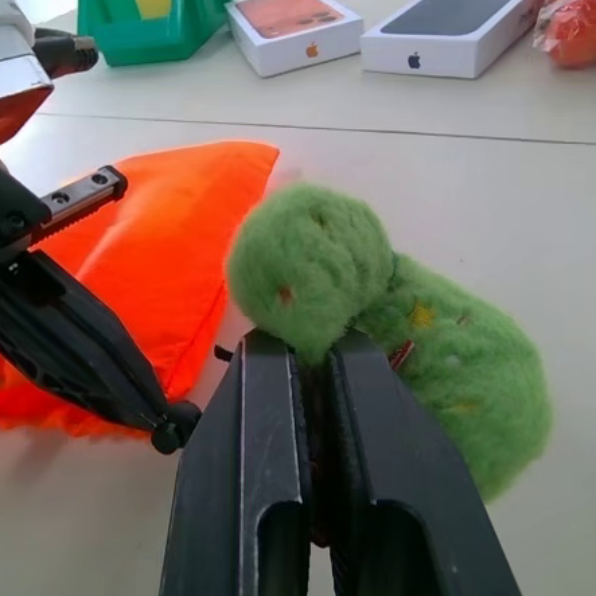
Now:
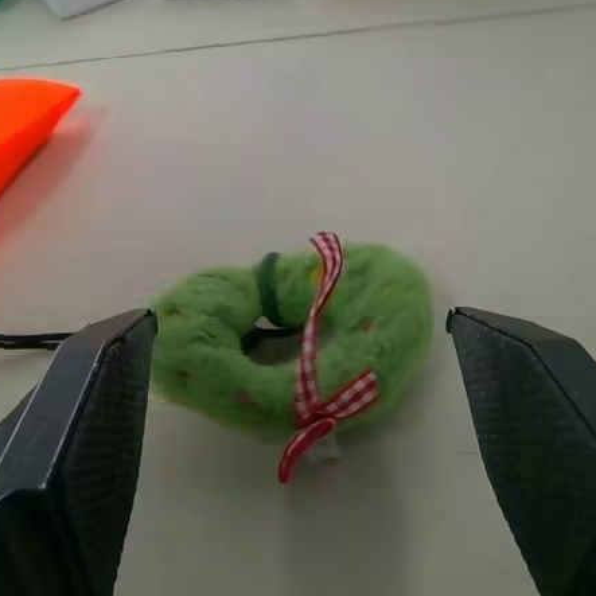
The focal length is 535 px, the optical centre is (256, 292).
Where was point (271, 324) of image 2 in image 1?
hidden
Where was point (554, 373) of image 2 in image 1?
on the gripper
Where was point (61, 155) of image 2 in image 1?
hidden
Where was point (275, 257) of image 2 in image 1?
hidden
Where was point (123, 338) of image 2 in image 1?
on the gripper
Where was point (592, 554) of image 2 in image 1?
on the gripper
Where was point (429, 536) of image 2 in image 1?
out of view
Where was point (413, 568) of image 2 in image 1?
out of view
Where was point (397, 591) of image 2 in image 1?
out of view
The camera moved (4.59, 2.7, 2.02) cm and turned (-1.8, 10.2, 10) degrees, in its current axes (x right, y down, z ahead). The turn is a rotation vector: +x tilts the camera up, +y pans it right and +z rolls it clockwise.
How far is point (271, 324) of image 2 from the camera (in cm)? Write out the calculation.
Match in image 1: hidden, so can't triangulate
Depth by eye ≈ 15.2 cm
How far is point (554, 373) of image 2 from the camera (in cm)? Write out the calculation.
Match in image 1: it moves with the camera, so can't triangulate
Depth by eye ≈ 6.9 cm
